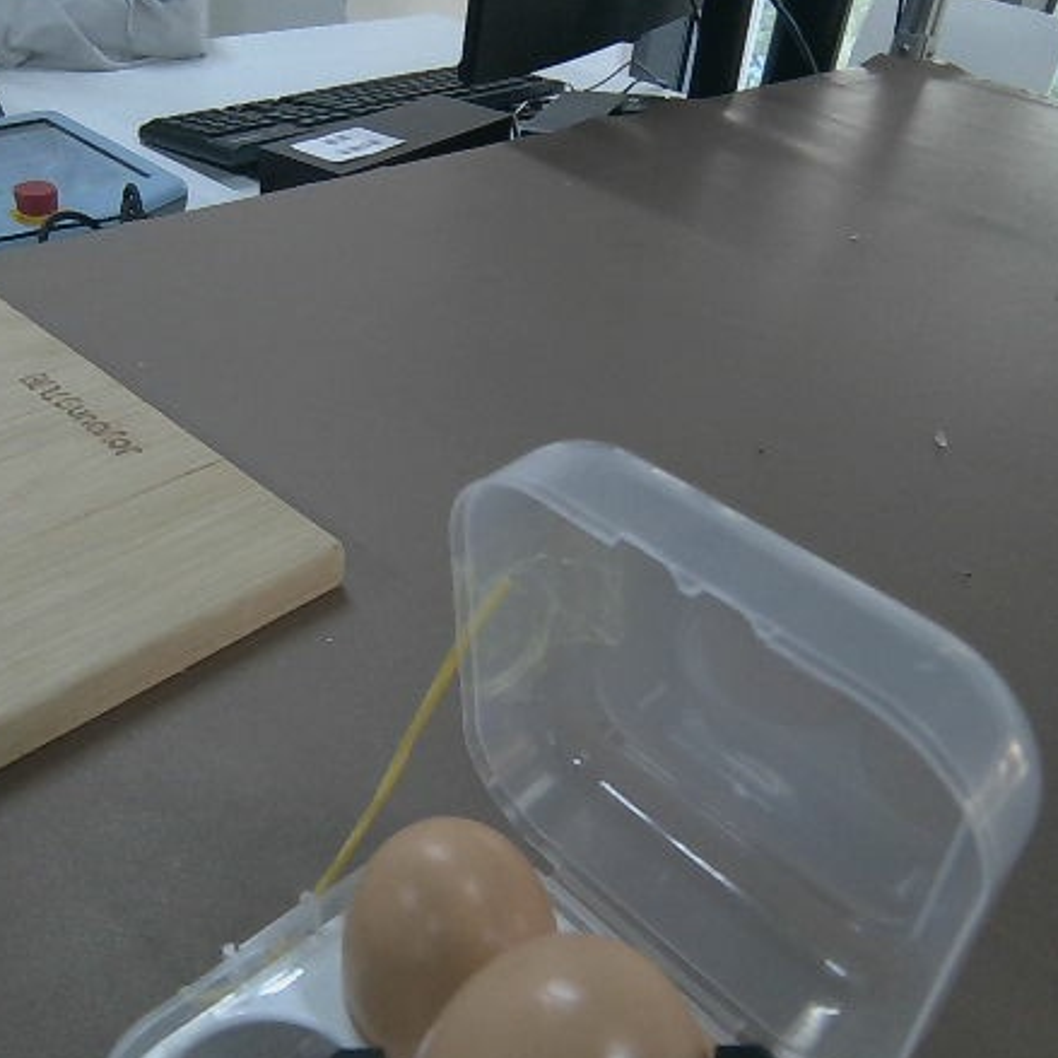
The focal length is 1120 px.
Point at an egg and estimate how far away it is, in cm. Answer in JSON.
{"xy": [447, 897], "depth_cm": 20.2}
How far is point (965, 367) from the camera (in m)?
0.548
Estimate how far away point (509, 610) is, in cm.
23.7
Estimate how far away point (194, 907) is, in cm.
26.3
